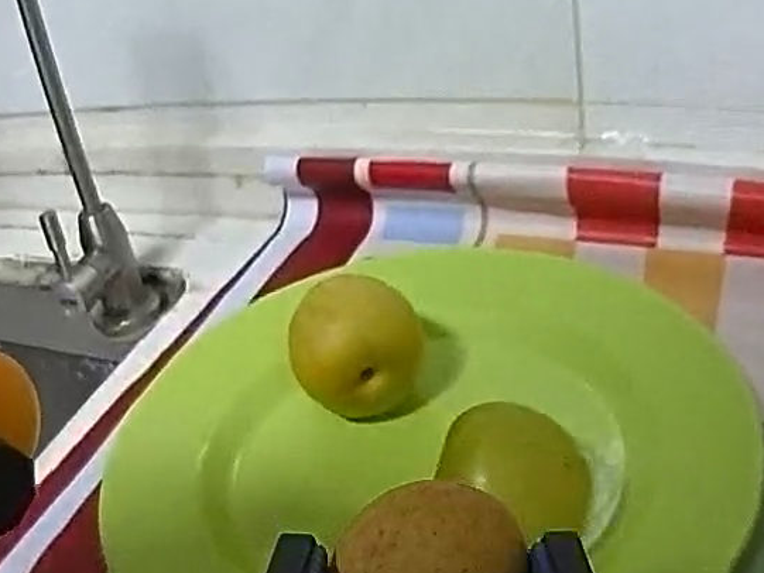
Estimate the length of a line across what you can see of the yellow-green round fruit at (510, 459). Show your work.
True size ≈ 4.5 cm
Edges: (455, 419), (586, 514)
Size in the image = √((586 - 455)² + (514 - 419)²) = 162 px
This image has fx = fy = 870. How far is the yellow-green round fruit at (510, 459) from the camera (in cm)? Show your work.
Depth = focal length × true size / size in the image = 870 × 4.5 / 162 = 24.2 cm
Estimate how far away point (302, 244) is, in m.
0.438
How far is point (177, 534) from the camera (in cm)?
26.7
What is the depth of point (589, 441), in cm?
29.0
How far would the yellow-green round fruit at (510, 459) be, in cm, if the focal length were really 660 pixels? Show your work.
Depth = focal length × true size / size in the image = 660 × 4.5 / 162 = 18.3 cm
